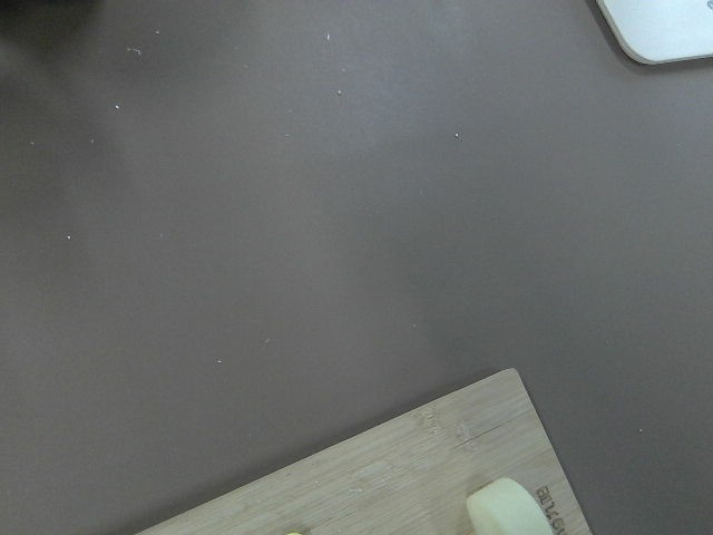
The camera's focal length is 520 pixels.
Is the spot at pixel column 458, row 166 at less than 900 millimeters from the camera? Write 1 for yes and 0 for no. 1
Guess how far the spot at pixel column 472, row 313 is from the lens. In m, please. 0.425 meters
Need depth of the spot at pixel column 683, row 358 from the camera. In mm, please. 469 millimeters
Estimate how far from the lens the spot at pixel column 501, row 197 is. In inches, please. 18.6 inches
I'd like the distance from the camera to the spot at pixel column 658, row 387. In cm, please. 45.1 centimeters
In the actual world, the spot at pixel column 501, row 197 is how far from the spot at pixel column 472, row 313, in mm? 118 millimeters
